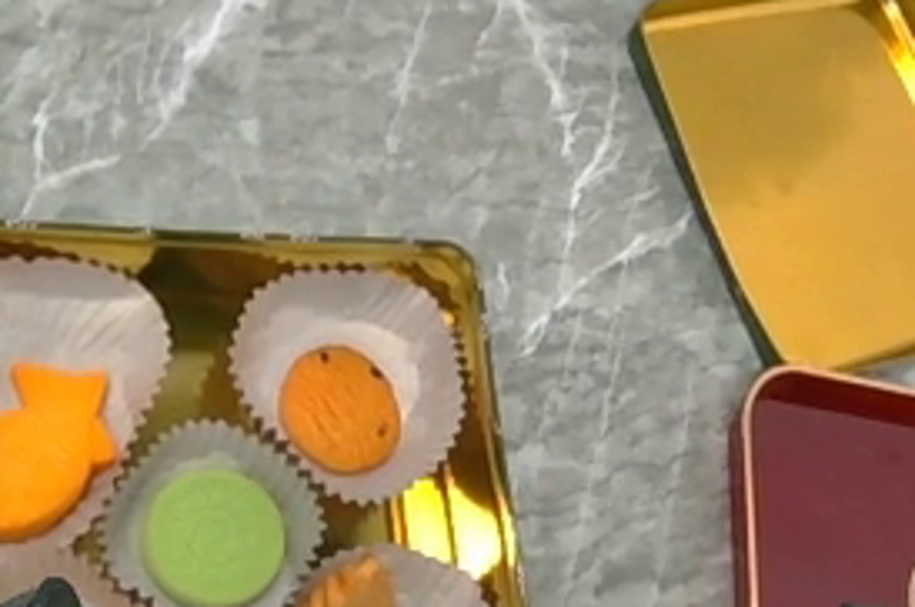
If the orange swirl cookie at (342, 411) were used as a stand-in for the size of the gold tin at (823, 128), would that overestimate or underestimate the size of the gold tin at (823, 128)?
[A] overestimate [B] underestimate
[B] underestimate
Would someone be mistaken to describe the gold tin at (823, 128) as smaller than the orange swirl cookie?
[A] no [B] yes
[B] yes
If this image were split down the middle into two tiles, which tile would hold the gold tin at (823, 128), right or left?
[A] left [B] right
[B] right
